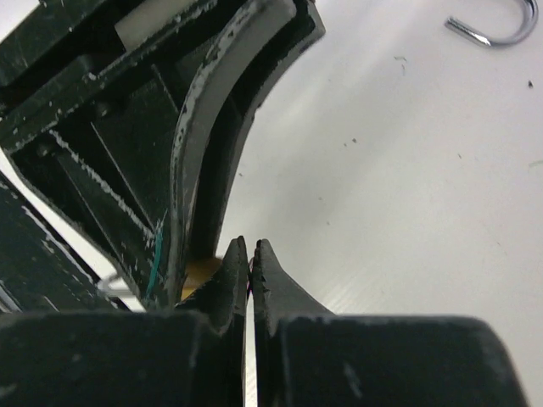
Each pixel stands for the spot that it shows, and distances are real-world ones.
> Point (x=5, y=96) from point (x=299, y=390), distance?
120 mm.
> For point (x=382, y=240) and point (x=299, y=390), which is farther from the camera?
Point (x=382, y=240).
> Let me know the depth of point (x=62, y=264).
304 mm.
